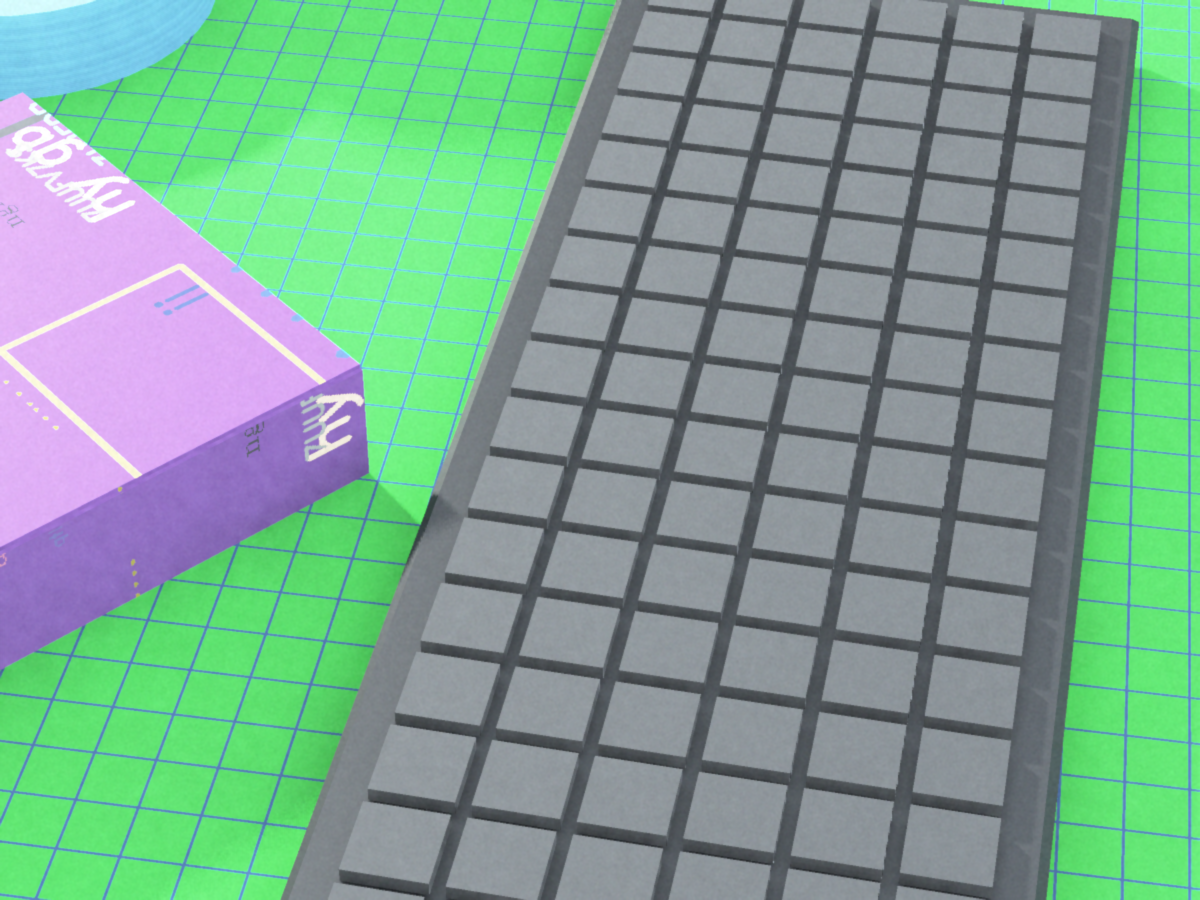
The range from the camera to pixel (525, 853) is 483 millimeters.
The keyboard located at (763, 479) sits 562 millimeters from the camera.
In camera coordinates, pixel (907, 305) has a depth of 600 millimeters.
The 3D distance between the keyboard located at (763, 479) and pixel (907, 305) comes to 63 millimeters.
